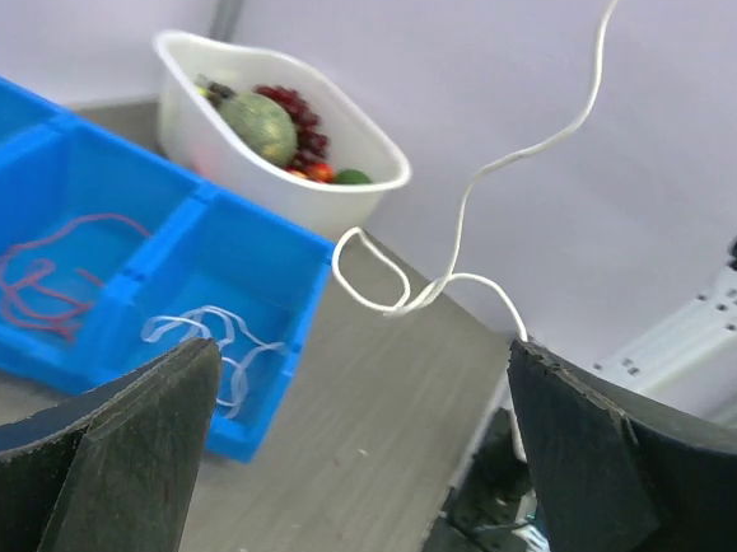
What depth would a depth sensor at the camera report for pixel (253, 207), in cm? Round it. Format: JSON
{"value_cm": 54}
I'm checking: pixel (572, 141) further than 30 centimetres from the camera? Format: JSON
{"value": true}
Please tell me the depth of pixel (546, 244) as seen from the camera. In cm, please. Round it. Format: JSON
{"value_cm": 76}
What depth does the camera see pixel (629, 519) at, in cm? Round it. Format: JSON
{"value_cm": 8}
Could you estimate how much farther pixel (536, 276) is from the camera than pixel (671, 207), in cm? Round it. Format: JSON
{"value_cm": 12}
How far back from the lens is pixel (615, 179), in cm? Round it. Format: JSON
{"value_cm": 68}
